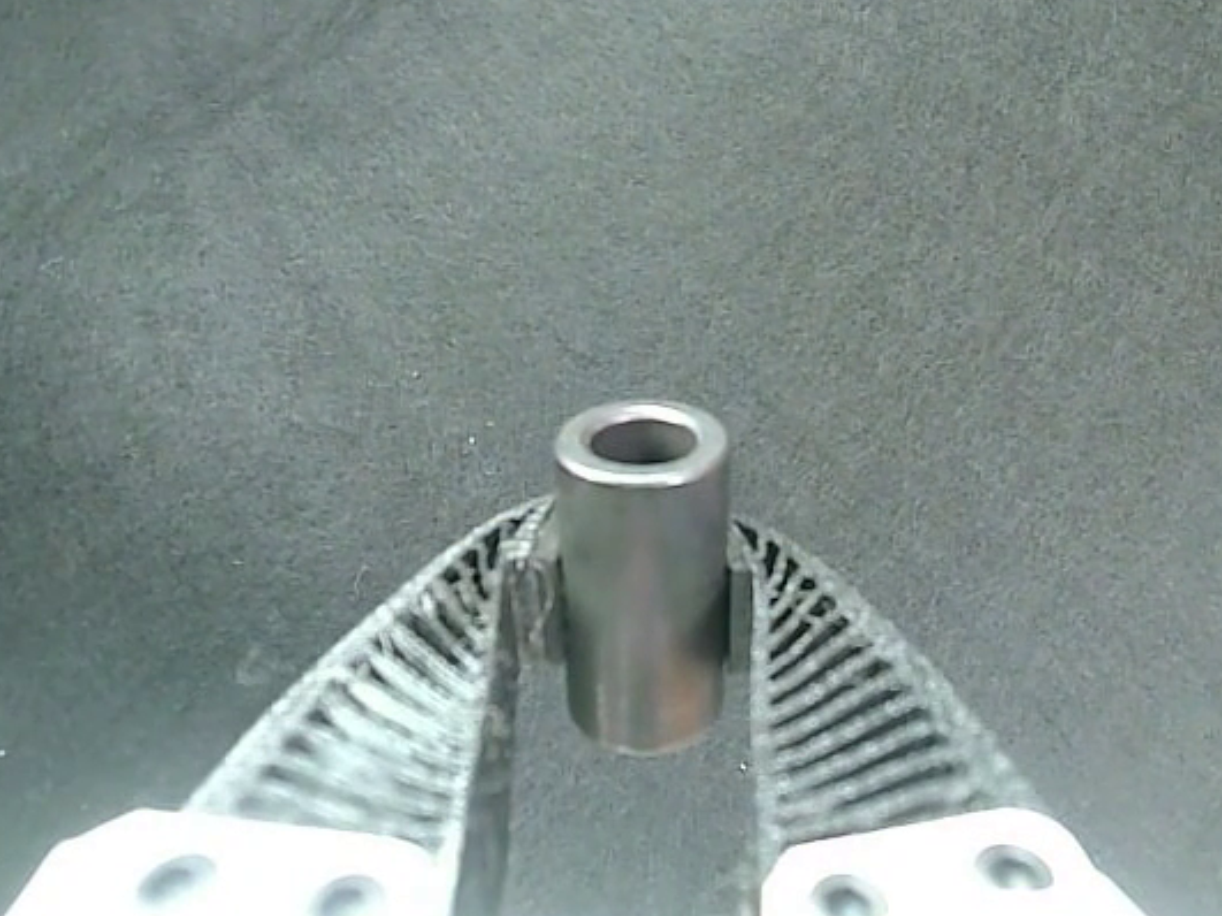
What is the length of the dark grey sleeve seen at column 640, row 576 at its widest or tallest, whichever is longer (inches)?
1.7 inches
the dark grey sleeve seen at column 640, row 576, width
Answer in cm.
2.0 centimeters
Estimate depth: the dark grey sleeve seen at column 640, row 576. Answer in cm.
11.5 centimeters
